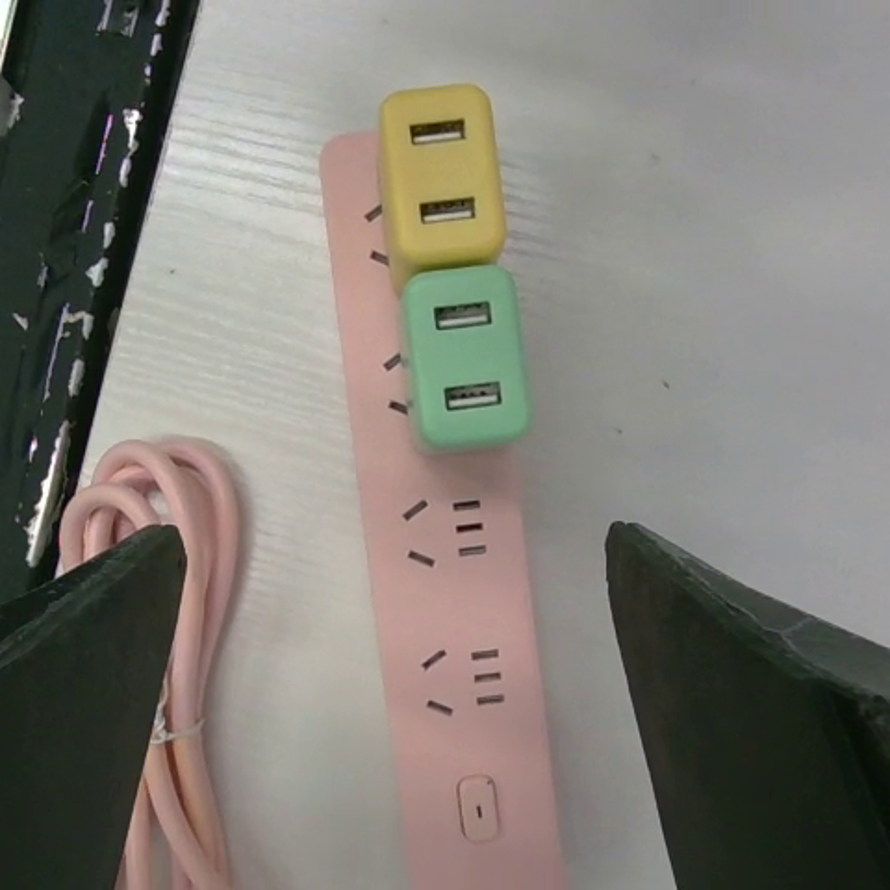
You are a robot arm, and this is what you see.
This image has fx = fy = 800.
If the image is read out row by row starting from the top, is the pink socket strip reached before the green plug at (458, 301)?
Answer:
No
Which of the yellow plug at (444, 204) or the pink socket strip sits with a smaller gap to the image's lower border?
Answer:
The pink socket strip
